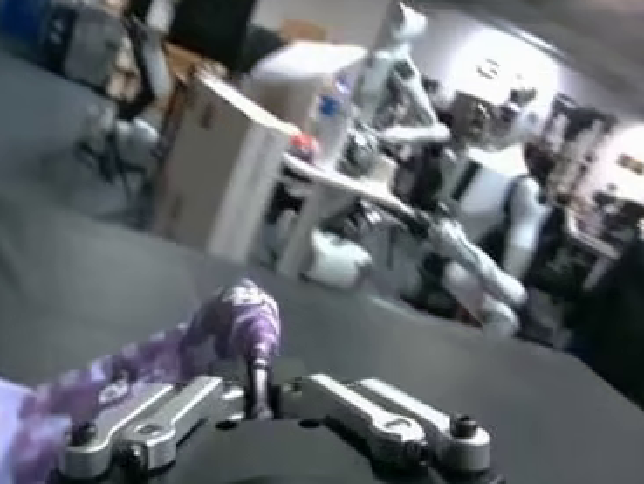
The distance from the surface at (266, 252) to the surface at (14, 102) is 2.3 m.
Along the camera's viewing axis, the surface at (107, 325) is 0.4 m out.
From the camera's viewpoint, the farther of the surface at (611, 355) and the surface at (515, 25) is the surface at (515, 25).
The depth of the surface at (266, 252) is 3.2 m.
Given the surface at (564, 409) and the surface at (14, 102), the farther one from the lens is the surface at (14, 102).
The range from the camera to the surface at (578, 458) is 0.6 m.
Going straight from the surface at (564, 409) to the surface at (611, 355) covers 2.9 m.
